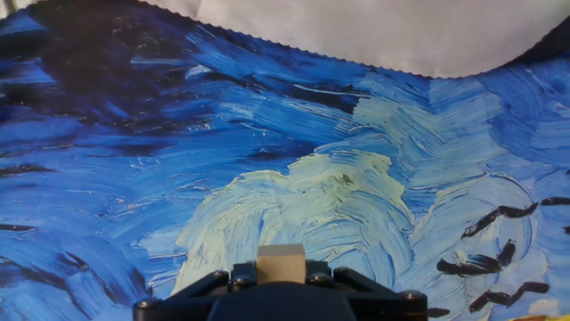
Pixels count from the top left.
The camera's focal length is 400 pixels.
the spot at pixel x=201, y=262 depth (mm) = 349
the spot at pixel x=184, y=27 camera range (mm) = 328
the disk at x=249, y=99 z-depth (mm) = can't see any disk
